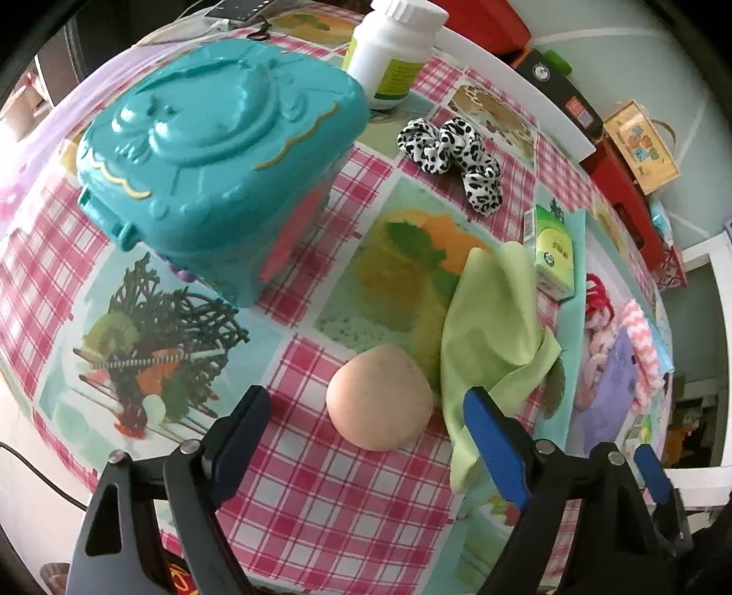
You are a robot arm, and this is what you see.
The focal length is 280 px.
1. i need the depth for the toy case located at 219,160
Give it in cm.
Roughly 4.8 centimetres.
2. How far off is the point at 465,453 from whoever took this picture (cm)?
Roughly 11.5 centimetres from the viewpoint.
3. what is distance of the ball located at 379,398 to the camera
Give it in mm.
Approximately 118 millimetres.
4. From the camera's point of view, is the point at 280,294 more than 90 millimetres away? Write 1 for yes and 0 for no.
1
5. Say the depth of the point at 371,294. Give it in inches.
It's about 5.7 inches away.
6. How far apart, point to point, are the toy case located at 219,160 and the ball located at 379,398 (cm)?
They're about 10.6 centimetres apart.
